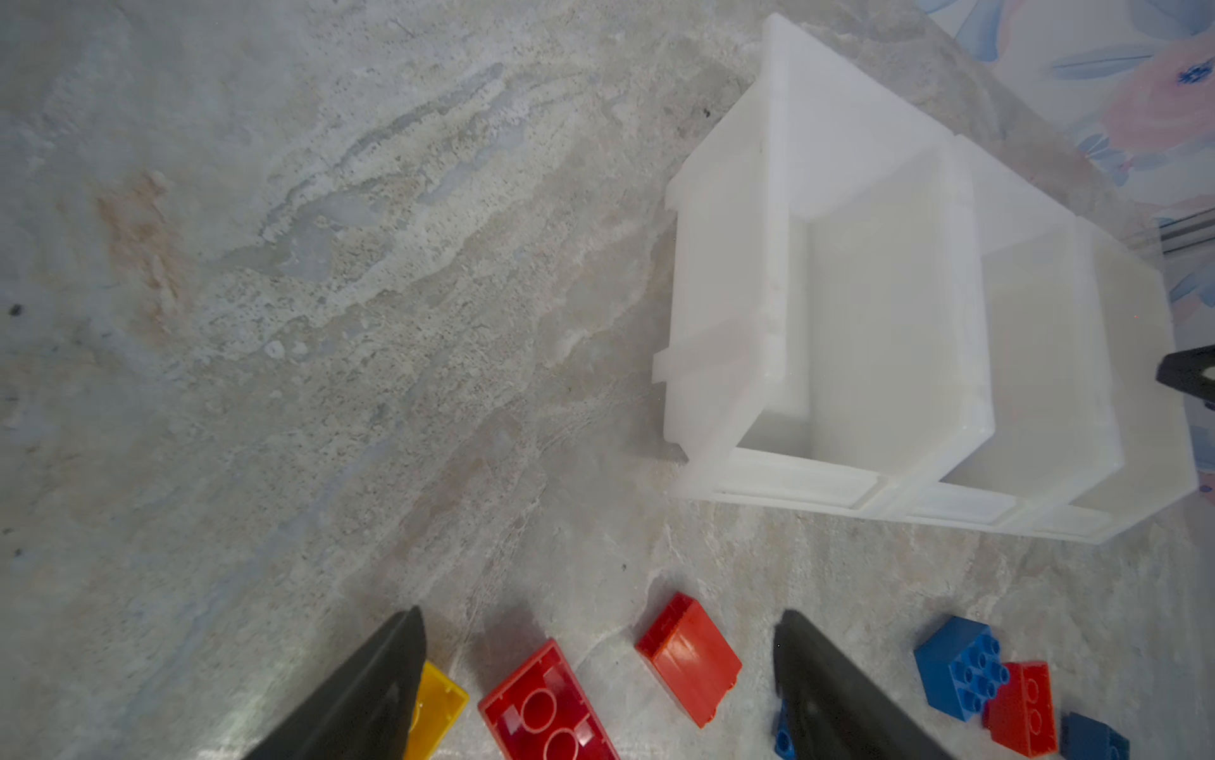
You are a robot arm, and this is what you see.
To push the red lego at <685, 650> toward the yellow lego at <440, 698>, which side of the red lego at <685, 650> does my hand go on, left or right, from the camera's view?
right
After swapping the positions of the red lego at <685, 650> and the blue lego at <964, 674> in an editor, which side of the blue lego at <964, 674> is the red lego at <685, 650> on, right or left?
right
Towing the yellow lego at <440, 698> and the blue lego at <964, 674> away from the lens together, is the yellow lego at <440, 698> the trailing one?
yes
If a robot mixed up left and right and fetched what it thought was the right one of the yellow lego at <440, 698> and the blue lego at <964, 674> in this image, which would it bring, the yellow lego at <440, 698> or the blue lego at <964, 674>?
the yellow lego
